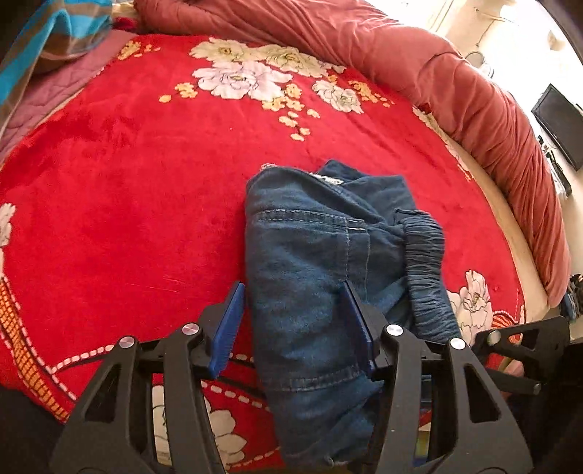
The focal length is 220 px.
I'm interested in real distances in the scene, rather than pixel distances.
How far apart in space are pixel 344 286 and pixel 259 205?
6.8 centimetres

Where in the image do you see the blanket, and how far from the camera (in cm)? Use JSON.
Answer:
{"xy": [127, 182], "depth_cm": 15.3}

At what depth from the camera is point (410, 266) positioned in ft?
0.419

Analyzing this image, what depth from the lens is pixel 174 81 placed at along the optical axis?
0.244m

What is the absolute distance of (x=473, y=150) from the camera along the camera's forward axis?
21.62 inches

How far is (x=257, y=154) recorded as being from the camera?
210mm

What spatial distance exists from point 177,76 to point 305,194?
30.9 cm

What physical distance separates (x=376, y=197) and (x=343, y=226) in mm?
87

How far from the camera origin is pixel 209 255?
5.79 inches

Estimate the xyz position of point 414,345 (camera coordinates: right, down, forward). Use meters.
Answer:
(0.043, 0.039, 0.063)

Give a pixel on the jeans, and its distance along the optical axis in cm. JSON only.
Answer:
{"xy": [320, 276], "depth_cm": 11.8}

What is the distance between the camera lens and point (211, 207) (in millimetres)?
166

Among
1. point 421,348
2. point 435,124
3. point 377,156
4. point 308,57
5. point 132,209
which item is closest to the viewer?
point 421,348

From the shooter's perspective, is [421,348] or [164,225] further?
[164,225]

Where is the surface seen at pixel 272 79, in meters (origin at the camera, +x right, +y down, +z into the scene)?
(-0.030, -0.255, 0.309)

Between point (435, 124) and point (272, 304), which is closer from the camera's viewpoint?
point (272, 304)

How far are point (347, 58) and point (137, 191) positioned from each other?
0.566 metres

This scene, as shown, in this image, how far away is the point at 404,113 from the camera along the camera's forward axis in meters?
0.434

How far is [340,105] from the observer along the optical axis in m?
0.339
